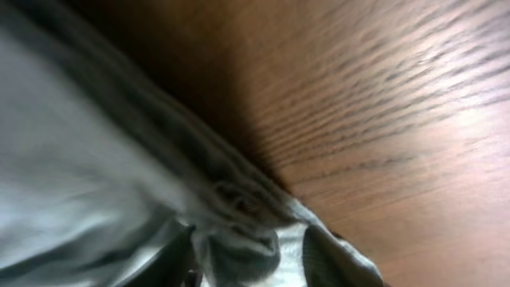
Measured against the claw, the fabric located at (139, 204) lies left.
